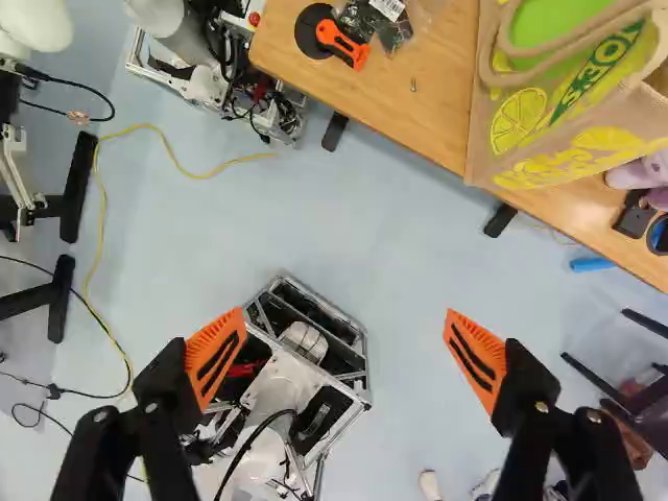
Question: What depth does the camera see the point at [81, 378] at? Use metres. A rough figure will do.
Answer: 1.52 metres.

Question: At which pixel can you see the table, and how far away, in metres?
Answer: [418, 116], 0.48 metres

Question: Tell me how far into the scene the handle near [518, 53] sits, measured from the camera. Use metres. A rough figure will do.
Answer: 0.36 metres.

